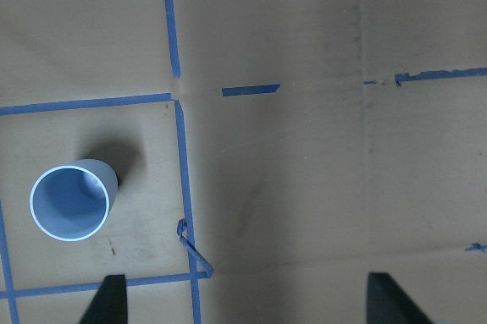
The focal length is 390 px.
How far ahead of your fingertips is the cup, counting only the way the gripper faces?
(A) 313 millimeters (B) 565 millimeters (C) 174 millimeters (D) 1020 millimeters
(A)
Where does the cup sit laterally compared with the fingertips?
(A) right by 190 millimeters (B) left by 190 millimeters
(B)
